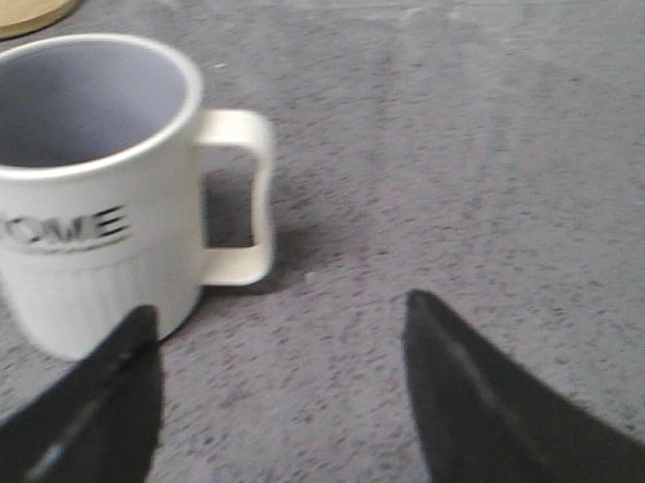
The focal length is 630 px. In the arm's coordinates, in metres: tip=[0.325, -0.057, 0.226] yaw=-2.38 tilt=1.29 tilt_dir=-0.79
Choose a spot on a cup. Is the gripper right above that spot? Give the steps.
Cup: at (81, 191)
Spot straight below the gripper: below the image
Offset right in the image ≈ -0.053 m
Offset up in the image ≈ 0.056 m
Image right, in the arm's axes = (cos(yaw), sin(yaw)) = (cos(-2.38), sin(-2.38)) = (-0.724, -0.690)
Image up, in the arm's axes = (-sin(yaw), cos(yaw)) = (0.690, -0.724)
Move = offset right × image right + offset up × image up = -0.053 × (-0.724, -0.690) + 0.056 × (0.690, -0.724) = (0.077, -0.004) m
Goal = tip + move = (0.325, -0.057) + (0.077, -0.004) = (0.402, -0.061) m
Length of the move = √(0.077² + (-0.004)²) = 0.077 m
Lined up (within 0.02 m)? 0.077 ≥ 0.02, so no
